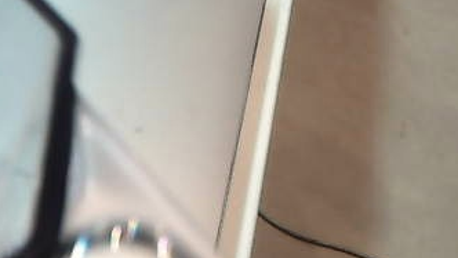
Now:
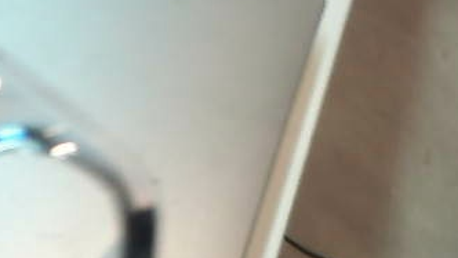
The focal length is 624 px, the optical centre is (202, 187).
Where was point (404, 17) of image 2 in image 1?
[363, 0]
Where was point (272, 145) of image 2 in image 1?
[241, 90]
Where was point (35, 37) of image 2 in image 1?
[11, 15]
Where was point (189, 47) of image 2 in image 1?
[154, 12]
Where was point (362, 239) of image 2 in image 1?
[350, 217]
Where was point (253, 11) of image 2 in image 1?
out of view
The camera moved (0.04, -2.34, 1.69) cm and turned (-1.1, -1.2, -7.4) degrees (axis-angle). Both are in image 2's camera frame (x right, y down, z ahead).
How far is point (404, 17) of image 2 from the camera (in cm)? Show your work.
In image 1: (363, 0)
Lens distortion: small
Corrected for the turn = (363, 0) rotated by (1.1, 1.2, 7.4) degrees = (402, 9)
Disparity in y = 9 − 17 = -8 px, too small to triangulate
Depth ≈ 152.4 cm
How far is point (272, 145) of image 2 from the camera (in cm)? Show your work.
In image 1: (241, 90)
Lens distortion: small
Corrected for the turn = (241, 90) rotated by (1.1, 1.2, 7.4) degrees = (267, 84)
Disparity in y = 84 − 145 = -61 px
Pixels from centre = 84 − 187 = -103 px
Depth = (focal length × move down − pixels from centre × move ahead) / disparity = (624 × (-2.34) − (-103) × 1.69) / (-61) = (-1460.16 − (-174.07)) / (-61) = -1286.09 / (-61) = 21.1 cm
